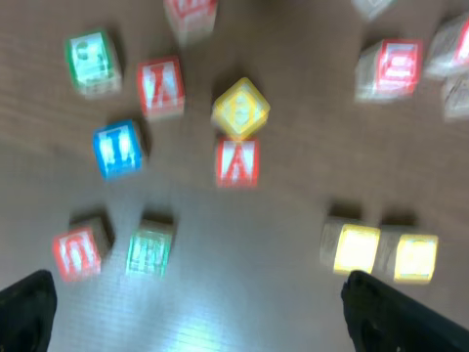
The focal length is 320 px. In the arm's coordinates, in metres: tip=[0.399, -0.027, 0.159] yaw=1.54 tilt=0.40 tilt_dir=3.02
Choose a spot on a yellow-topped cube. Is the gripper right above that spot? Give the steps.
Yellow-topped cube: at (356, 252)
Where the gripper would land: (188, 204)
Error right in the image ≈ 0.127 m
Error up in the image ≈ -0.031 m
Image right, in the arm's axes = (cos(yaw), sin(yaw)) = (cos(1.54), sin(1.54)) = (0.031, 1.000)
Image up, in the arm's axes = (-sin(yaw), cos(yaw)) = (-1.000, 0.031)
Move = error right × image right + error up × image up = 0.127 × (0.031, 1.000) + (-0.031) × (-1.000, 0.031) = (0.035, 0.126) m
Target = tip + move = (0.399, -0.027) + (0.035, 0.126) = (0.434, 0.099) m
Distance to move = √(0.035² + 0.126²) = 0.131 m
Lined up (within 0.02 m)? 0.131 ≥ 0.02, so no
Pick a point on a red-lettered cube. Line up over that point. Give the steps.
Red-lettered cube: at (160, 83)
Where the gripper would land: (188, 204)
Error right in the image ≈ -0.020 m
Error up in the image ≈ 0.091 m
Image right, in the arm's axes = (cos(yaw), sin(yaw)) = (cos(1.54), sin(1.54)) = (0.031, 1.000)
Image up, in the arm's axes = (-sin(yaw), cos(yaw)) = (-1.000, 0.031)
Move = error right × image right + error up × image up = -0.020 × (0.031, 1.000) + 0.091 × (-1.000, 0.031) = (-0.092, -0.017) m
Target = tip + move = (0.399, -0.027) + (-0.092, -0.017) = (0.307, -0.044) m
Distance to move = √((-0.092)² + (-0.017)²) = 0.094 m
Already lined up (within 0.02 m)? 0.094 ≥ 0.02, so no
